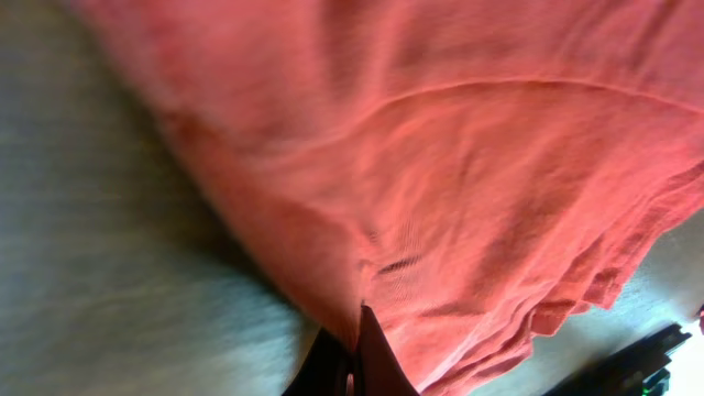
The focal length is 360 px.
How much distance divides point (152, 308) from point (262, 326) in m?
0.026

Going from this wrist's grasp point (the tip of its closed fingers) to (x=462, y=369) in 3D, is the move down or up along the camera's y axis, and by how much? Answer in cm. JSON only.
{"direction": "down", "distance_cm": 4.8}

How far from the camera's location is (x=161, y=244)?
0.201 feet

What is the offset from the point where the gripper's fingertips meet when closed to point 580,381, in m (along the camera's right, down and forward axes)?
(0.225, 0.146, 0.253)

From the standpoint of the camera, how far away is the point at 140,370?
7.2 centimetres

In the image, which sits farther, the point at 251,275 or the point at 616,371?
the point at 616,371

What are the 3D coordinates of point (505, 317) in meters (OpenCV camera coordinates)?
(0.070, 0.054, 0.163)

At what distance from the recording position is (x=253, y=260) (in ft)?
0.243

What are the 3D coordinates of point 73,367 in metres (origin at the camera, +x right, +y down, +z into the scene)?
(-0.051, 0.031, 0.065)

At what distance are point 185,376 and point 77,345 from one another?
0.024m

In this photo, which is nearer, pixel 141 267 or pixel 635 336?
pixel 141 267

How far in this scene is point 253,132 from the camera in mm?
62

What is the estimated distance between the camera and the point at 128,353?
0.069m

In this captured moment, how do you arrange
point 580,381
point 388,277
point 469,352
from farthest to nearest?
1. point 580,381
2. point 469,352
3. point 388,277

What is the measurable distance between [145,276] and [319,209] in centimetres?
3.6

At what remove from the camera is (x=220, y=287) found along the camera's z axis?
0.238 ft

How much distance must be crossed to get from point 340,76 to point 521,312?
0.497 feet

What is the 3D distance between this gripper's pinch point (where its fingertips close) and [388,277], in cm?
1.8

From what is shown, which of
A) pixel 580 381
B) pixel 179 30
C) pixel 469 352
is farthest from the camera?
pixel 580 381

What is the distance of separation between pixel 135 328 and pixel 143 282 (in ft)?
0.036

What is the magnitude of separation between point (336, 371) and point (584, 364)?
1.155 feet

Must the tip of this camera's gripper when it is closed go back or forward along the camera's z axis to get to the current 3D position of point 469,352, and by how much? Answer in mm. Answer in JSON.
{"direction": "forward", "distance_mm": 70}

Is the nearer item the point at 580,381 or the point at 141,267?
the point at 141,267

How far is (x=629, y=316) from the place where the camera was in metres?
0.298

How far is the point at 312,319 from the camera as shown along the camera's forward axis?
9.2 centimetres

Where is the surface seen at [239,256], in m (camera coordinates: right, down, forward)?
(-0.023, 0.012, 0.071)

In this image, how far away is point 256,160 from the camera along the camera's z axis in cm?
6.5
